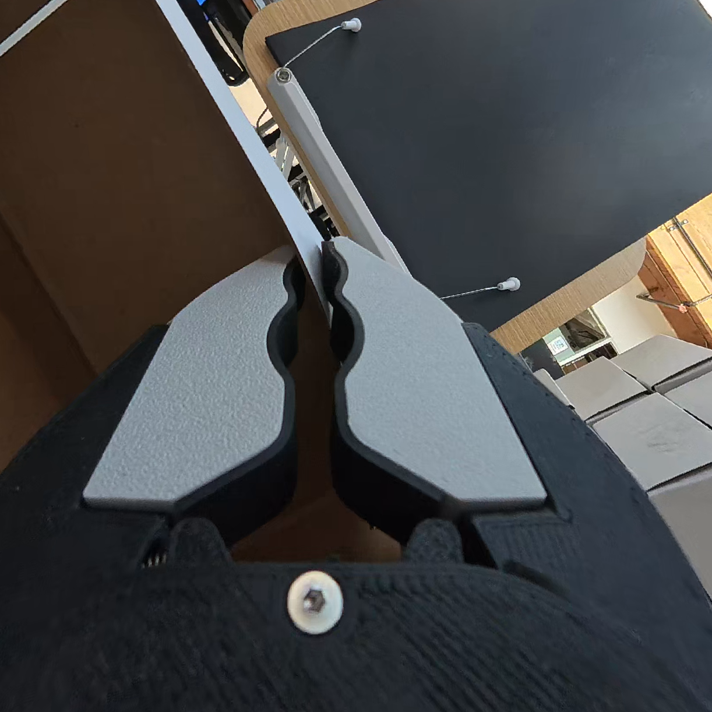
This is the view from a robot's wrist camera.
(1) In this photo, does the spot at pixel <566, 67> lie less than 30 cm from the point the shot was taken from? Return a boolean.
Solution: false
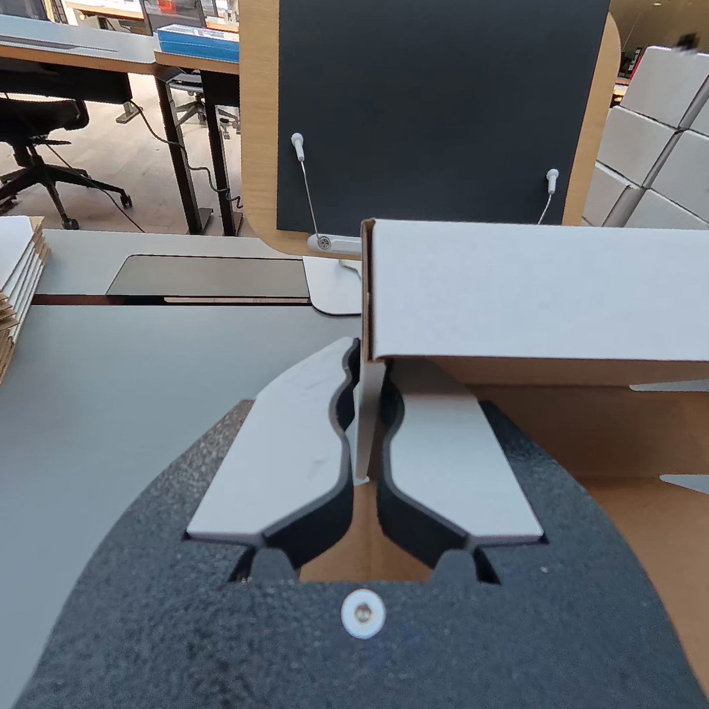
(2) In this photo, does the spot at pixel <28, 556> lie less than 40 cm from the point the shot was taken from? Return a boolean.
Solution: true
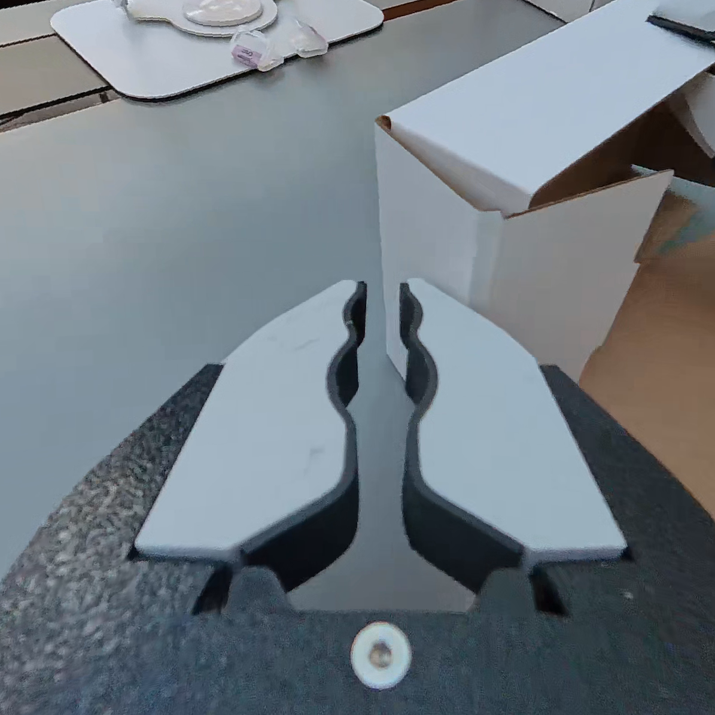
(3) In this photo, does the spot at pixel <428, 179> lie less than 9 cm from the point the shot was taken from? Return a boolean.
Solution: false
